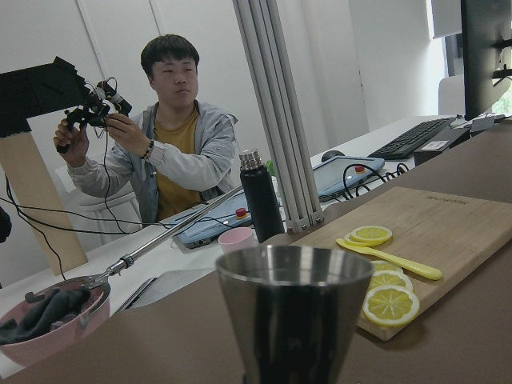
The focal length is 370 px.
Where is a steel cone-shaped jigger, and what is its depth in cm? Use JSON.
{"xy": [294, 298], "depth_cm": 15.4}
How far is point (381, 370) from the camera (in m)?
0.35
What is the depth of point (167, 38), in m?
1.25
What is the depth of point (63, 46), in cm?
211.9
